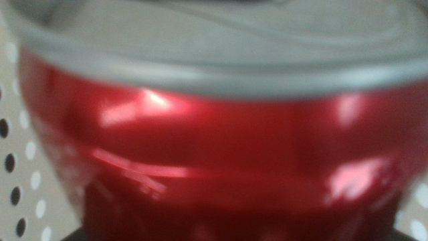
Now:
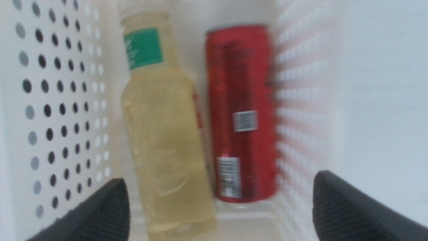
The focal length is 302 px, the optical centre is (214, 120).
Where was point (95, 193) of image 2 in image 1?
on the gripper
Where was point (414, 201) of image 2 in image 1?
out of view
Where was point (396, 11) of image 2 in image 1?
out of view
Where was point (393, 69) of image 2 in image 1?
out of view
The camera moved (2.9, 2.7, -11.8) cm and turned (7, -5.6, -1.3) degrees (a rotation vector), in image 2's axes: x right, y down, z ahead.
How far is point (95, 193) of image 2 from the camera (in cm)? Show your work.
Match in image 1: it moves with the camera, so can't triangulate
Depth by eye ≈ 10.2 cm
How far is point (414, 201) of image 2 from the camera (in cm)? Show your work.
Match in image 1: out of view, so can't triangulate
Depth by eye ≈ 28.8 cm
